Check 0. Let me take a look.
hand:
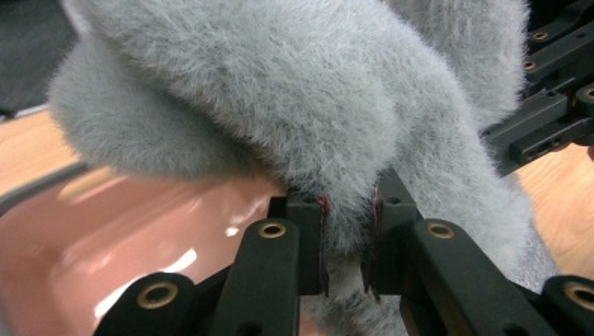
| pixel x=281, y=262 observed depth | 0.06 meters |
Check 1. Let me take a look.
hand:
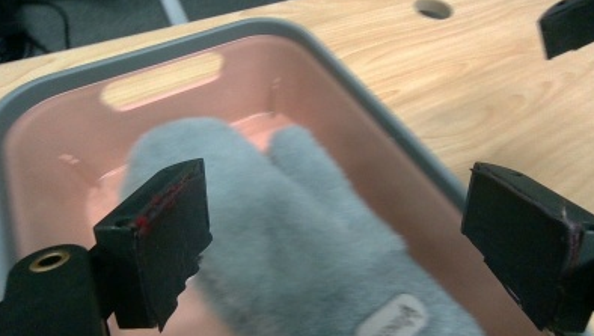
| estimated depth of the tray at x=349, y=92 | 0.21 meters |
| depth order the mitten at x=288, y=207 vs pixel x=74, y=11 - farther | pixel x=74, y=11 |
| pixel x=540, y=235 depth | 0.07 meters |
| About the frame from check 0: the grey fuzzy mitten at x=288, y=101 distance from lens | 0.08 meters |
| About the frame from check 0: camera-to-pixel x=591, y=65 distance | 0.13 meters |
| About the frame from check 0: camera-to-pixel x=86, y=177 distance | 0.25 meters |
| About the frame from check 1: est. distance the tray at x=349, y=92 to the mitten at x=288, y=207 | 0.08 meters |
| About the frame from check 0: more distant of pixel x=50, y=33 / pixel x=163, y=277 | pixel x=50, y=33 |
